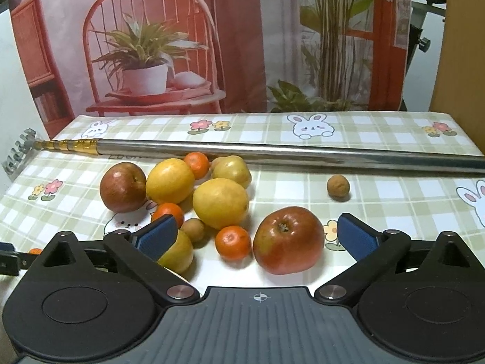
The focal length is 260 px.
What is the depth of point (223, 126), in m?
0.48
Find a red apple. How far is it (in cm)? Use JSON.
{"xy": [289, 240], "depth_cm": 20.8}
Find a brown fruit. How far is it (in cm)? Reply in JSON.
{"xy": [123, 182], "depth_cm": 28.4}
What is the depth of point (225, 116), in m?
0.51
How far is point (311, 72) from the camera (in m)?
0.64
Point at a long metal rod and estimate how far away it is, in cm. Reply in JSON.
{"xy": [256, 154], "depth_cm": 35.7}
